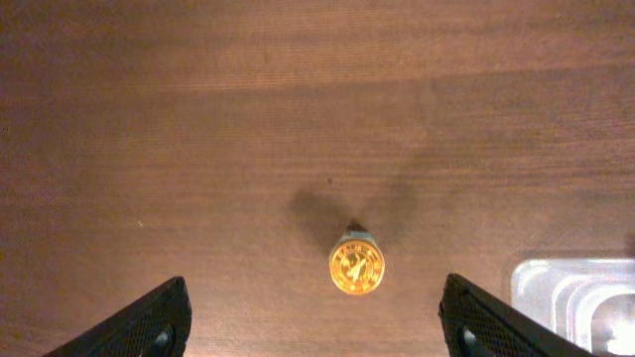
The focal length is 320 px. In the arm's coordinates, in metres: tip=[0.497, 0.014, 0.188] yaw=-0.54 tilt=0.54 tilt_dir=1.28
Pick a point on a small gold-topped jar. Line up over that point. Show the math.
Small gold-topped jar: pixel (358, 270)
Spot straight below the gripper: (345, 237)
Offset right in the image ≈ 0.010 m
Offset up in the image ≈ -0.023 m
Image right, in the arm's axes = (cos(yaw), sin(yaw)) = (cos(-0.54), sin(-0.54)) = (0.858, -0.514)
Image up, in the arm's axes = (-sin(yaw), cos(yaw)) = (0.514, 0.858)
Move = offset right · image right + offset up · image up = 0.010 · (0.858, -0.514) + (-0.023) · (0.514, 0.858) = (-0.003, -0.025) m
Goal = tip + move = (0.497, 0.014) + (-0.003, -0.025) = (0.494, -0.011) m
Distance to move = √((-0.003)² + (-0.025)²) = 0.025 m
Lined up before moving (within 0.02 m)? 0.025 ≥ 0.02, so no
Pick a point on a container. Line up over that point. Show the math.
Container: pixel (571, 293)
Spot straight below the gripper: (345, 237)
Offset right in the image ≈ 0.181 m
Offset up in the image ≈ -0.045 m
Image right, in the arm's axes = (cos(yaw), sin(yaw)) = (cos(-0.54), sin(-0.54)) = (0.858, -0.514)
Image up, in the arm's axes = (-sin(yaw), cos(yaw)) = (0.514, 0.858)
Move = offset right · image right + offset up · image up = 0.181 · (0.858, -0.514) + (-0.045) · (0.514, 0.858) = (0.132, -0.132) m
Goal = tip + move = (0.497, 0.014) + (0.132, -0.132) = (0.629, -0.118) m
Distance to move = √(0.132² + (-0.132)²) = 0.187 m
Lined up before moving (within 0.02 m)? 0.187 ≥ 0.02, so no
